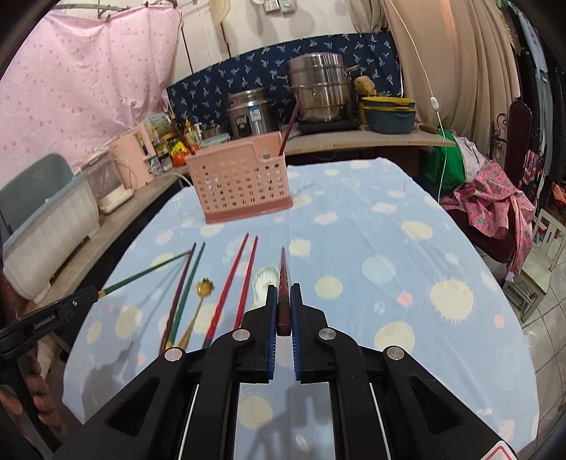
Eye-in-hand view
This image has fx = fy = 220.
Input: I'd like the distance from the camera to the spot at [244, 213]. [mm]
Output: 433 millimetres
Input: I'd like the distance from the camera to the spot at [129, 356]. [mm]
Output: 211 millimetres
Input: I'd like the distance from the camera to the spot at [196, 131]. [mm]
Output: 1116 millimetres
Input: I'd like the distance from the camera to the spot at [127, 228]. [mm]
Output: 495 millimetres
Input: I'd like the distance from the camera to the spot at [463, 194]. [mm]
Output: 722 millimetres
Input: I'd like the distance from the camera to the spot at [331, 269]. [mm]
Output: 283 millimetres
